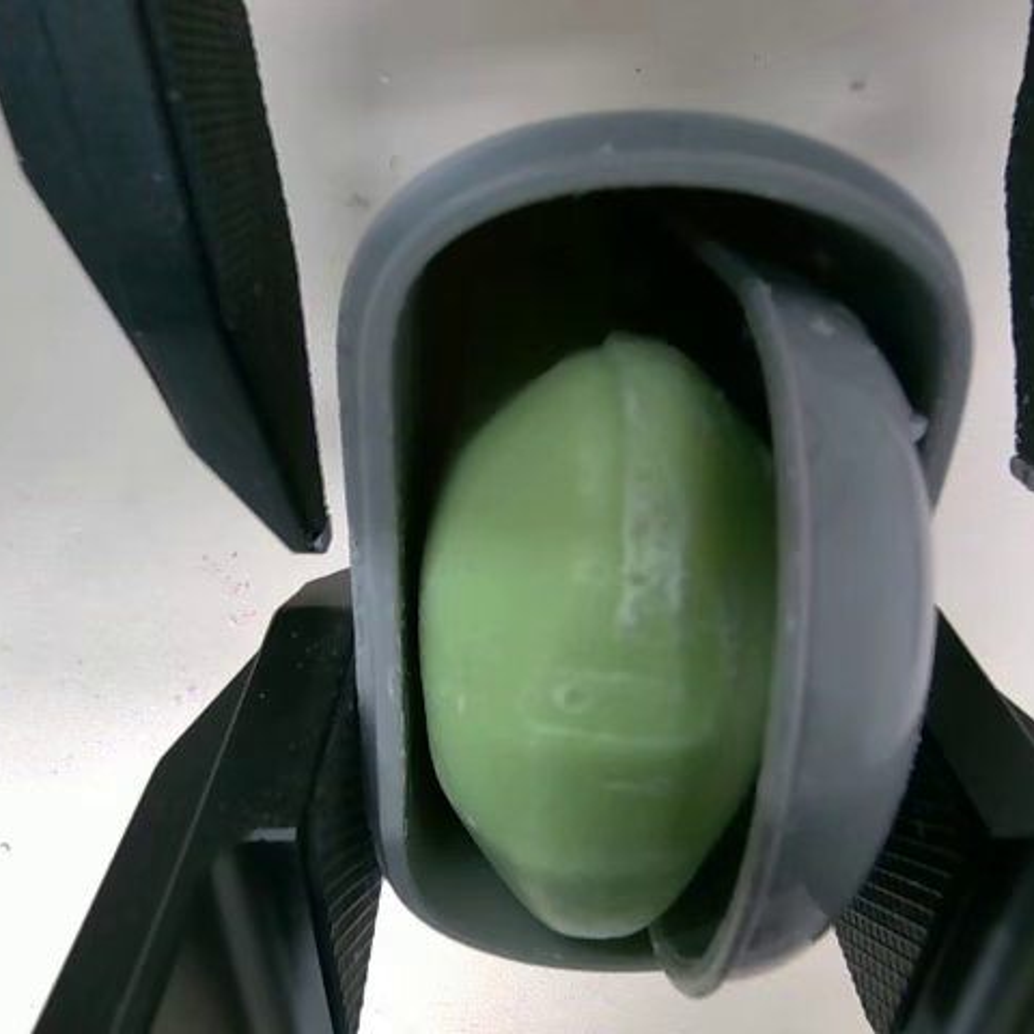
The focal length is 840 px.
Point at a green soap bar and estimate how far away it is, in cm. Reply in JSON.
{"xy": [597, 593], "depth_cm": 5.4}
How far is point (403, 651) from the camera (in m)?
0.065
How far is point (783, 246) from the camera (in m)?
0.065
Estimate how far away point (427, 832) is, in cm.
6.9
